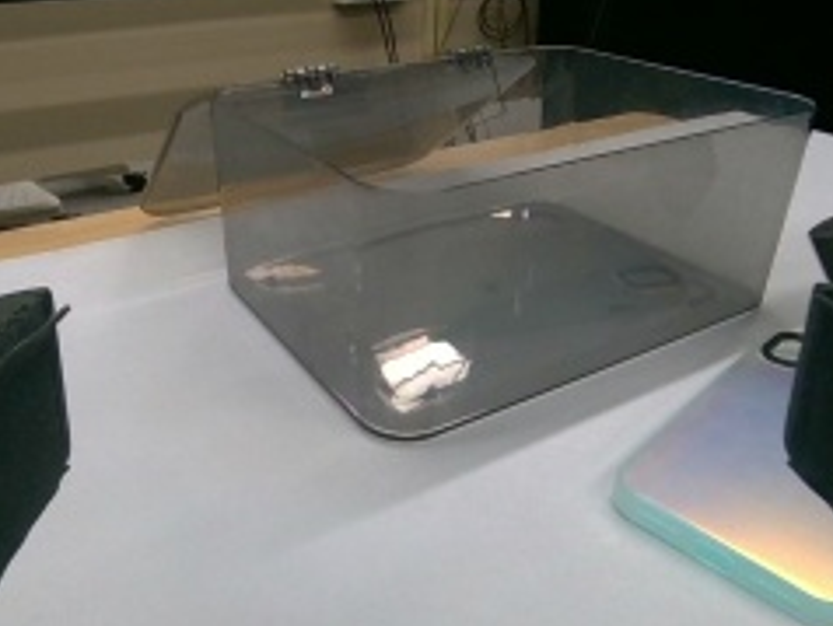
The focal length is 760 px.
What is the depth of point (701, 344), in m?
0.334
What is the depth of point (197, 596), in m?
0.216
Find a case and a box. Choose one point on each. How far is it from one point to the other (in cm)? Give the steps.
Case: pixel (736, 494), depth ≈ 24.2 cm
Box: pixel (512, 253), depth ≈ 25.9 cm
Gap across the image ≈ 10.4 cm
Depth gap = 25.9 − 24.2 = 1.7 cm
Straight-line distance = √(gap across the image² + depth gap²) = √(10.4² + 1.7²) = 10.5 cm
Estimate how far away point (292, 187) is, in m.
0.282
